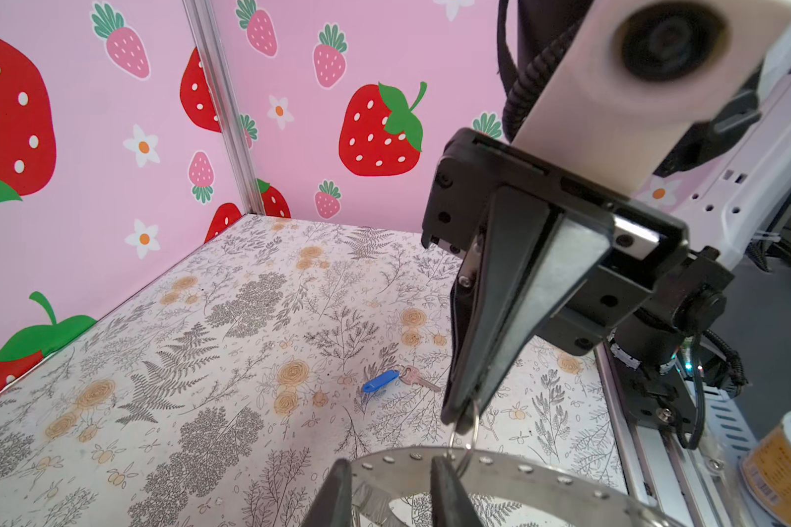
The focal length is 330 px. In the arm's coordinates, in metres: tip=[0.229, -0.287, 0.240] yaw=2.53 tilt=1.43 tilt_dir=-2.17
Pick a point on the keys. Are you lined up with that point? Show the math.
Keys: pixel (384, 379)
Spot straight below the gripper: below the picture
Error right in the picture ≈ -0.026 m
Error up in the picture ≈ 0.219 m
Picture right, in the arm's axes = (cos(yaw), sin(yaw)) = (cos(2.53), sin(2.53)) = (-0.819, 0.574)
Picture up, in the arm's axes = (-sin(yaw), cos(yaw)) = (-0.574, -0.819)
Move = error right × picture right + error up × picture up = -0.026 × (-0.819, 0.574) + 0.219 × (-0.574, -0.819) = (-0.104, -0.194) m
New position = tip + move = (0.229, -0.287) + (-0.104, -0.194) = (0.125, -0.481) m
Distance to move = √((-0.104)² + (-0.194)²) = 0.220 m
Lined up (within 0.02 m)? 0.220 ≥ 0.02, so no
